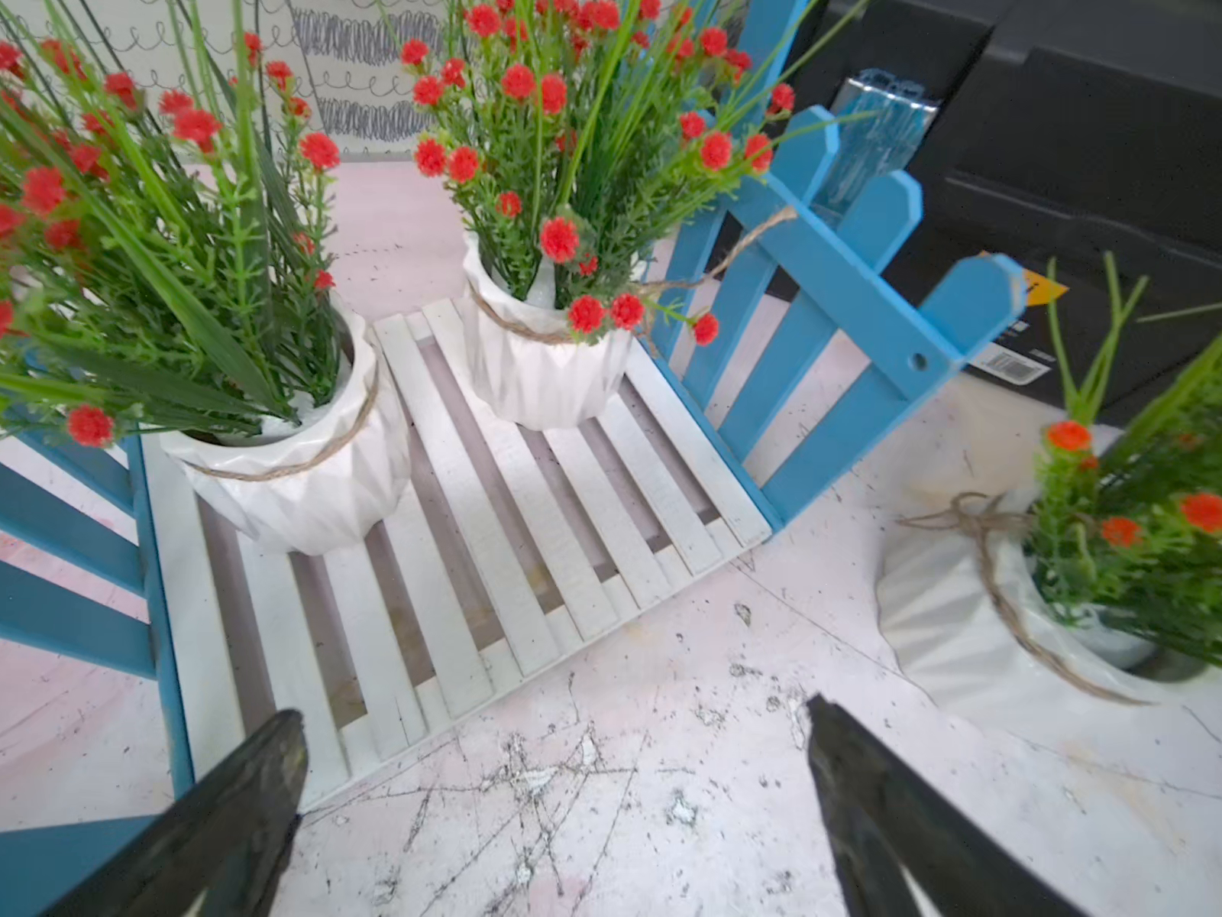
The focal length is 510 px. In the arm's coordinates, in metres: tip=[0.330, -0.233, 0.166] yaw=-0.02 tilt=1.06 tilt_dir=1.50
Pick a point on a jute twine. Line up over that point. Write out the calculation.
Jute twine: at (977, 523)
Going straight down, the gripper lands at: (531, 780)
Gap right in the image ≈ 0.185 m
Gap up in the image ≈ 0.084 m
Image right, in the arm's axes = (cos(yaw), sin(yaw)) = (cos(-0.02), sin(-0.02)) = (1.000, -0.020)
Image up, in the arm's axes = (-sin(yaw), cos(yaw)) = (0.020, 1.000)
Move = gap right × image right + gap up × image up = 0.185 × (1.000, -0.020) + 0.084 × (0.020, 1.000) = (0.187, 0.080) m
Goal = tip + move = (0.330, -0.233) + (0.187, 0.080) = (0.517, -0.153) m
Length of the move = √(0.187² + 0.080²) = 0.203 m
Lined up before moving (within 0.02 m)? 0.203 ≥ 0.02, so no
